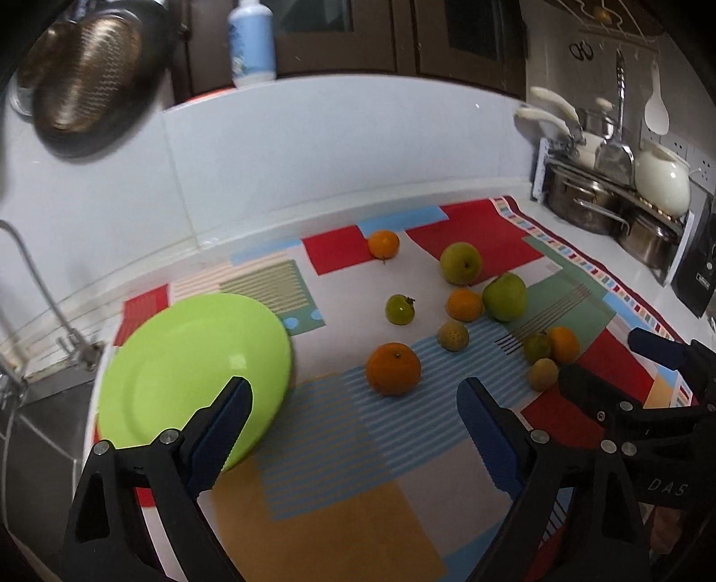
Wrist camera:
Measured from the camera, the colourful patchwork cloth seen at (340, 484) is 15.7 centimeters away.
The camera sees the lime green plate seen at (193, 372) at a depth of 22.8 centimeters.
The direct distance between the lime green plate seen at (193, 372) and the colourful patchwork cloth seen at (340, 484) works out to 17.3 centimeters.
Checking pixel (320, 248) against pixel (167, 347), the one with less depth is pixel (167, 347).
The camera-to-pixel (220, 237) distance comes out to 35.8 centimeters.
